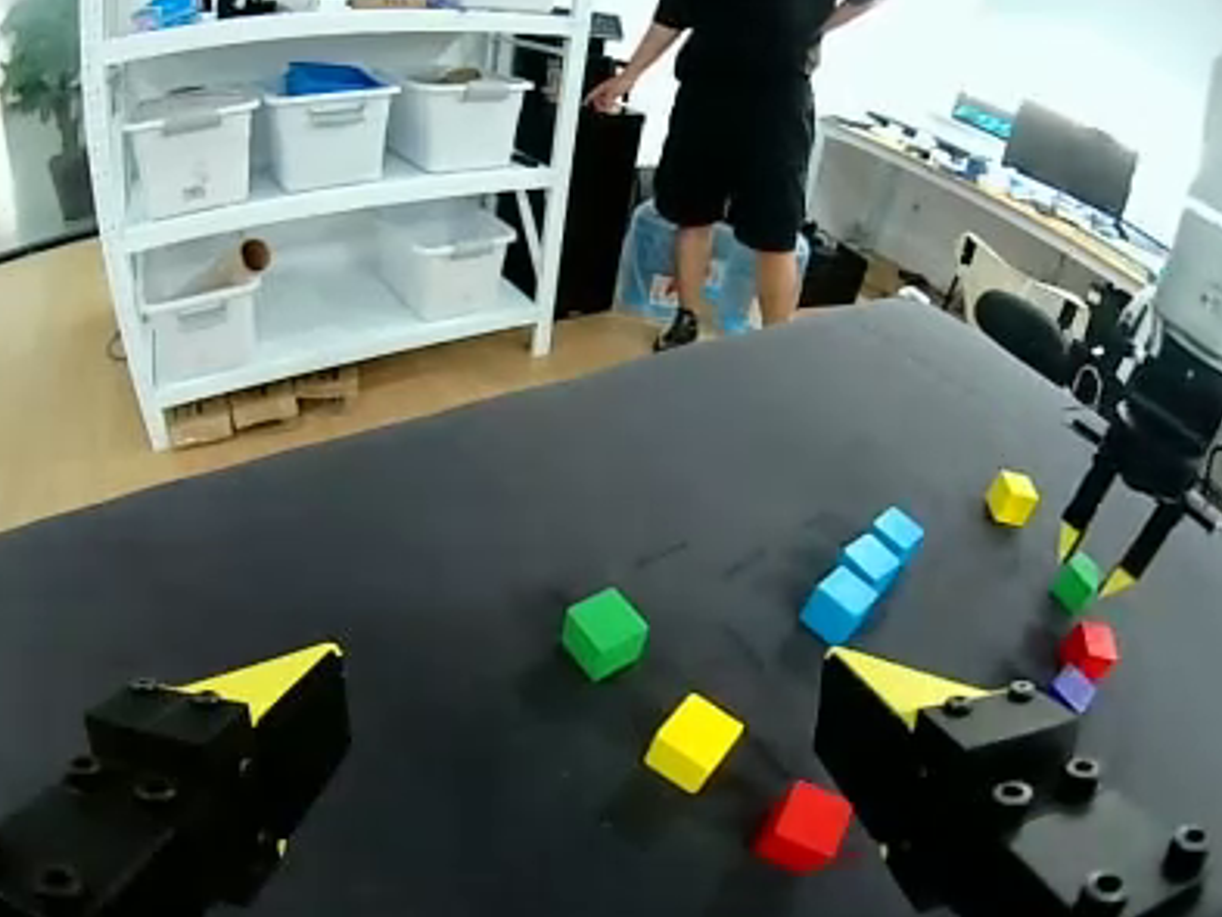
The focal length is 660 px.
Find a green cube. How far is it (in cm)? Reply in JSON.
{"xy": [601, 629], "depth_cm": 30.4}
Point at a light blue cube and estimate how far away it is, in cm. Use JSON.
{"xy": [900, 529], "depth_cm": 38.6}
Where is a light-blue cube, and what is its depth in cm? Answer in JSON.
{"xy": [844, 598], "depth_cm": 33.4}
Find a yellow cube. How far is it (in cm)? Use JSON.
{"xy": [691, 744], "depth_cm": 25.7}
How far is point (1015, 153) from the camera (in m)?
2.277
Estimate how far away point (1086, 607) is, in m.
0.378
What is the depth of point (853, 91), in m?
2.576
